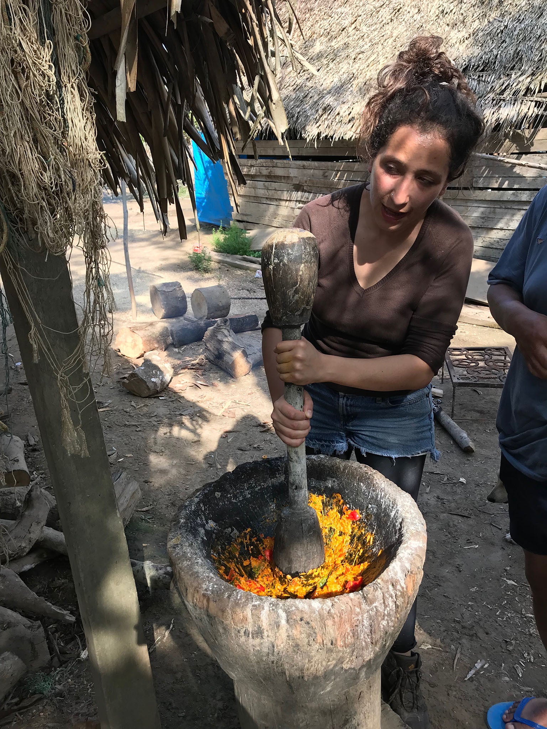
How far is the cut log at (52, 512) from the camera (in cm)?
275.6
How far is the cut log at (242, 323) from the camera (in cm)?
561.7
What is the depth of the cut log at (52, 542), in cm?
252.5
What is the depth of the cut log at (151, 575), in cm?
244.7
